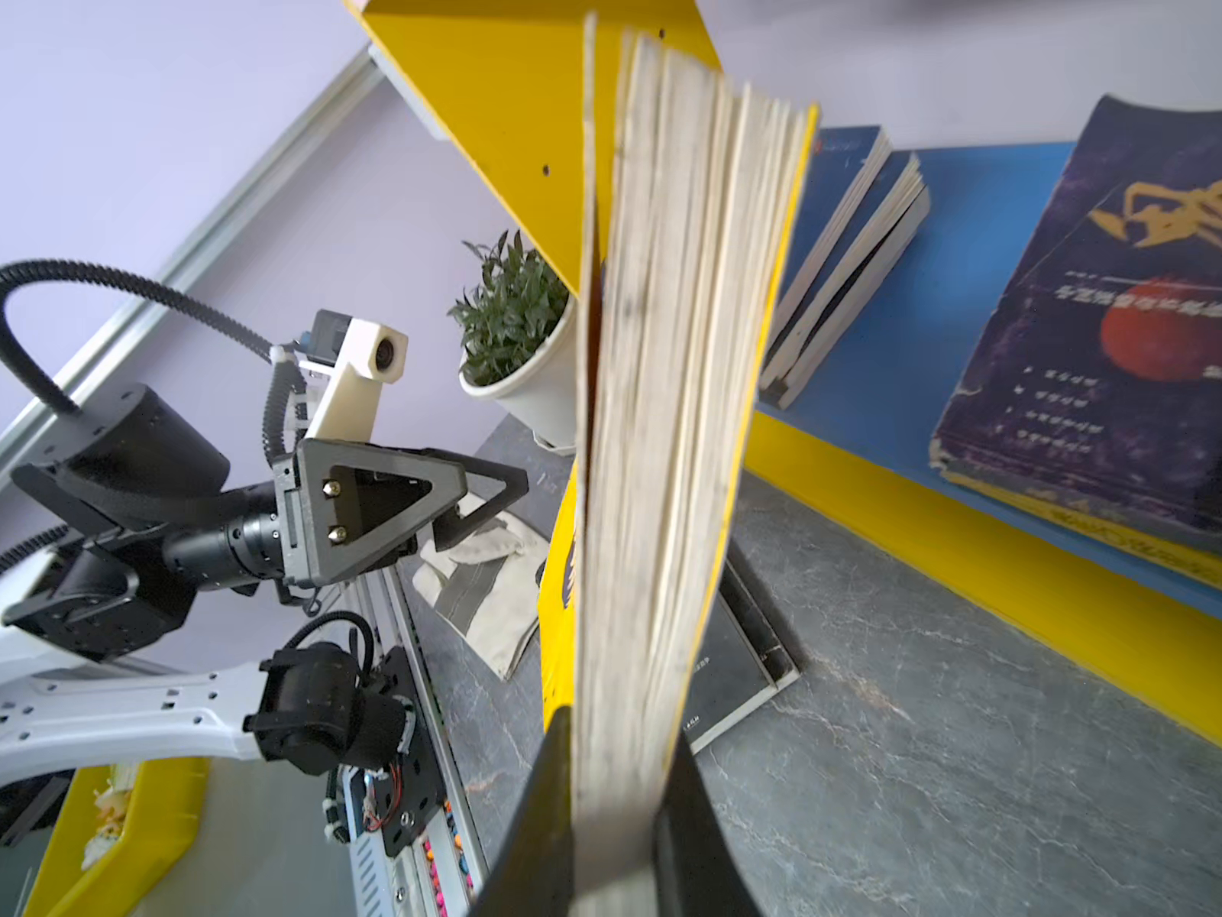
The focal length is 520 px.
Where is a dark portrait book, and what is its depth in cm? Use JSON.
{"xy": [1142, 403], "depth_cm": 17.2}
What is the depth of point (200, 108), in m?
0.520
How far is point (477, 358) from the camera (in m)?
0.537
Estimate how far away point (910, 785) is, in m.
0.291
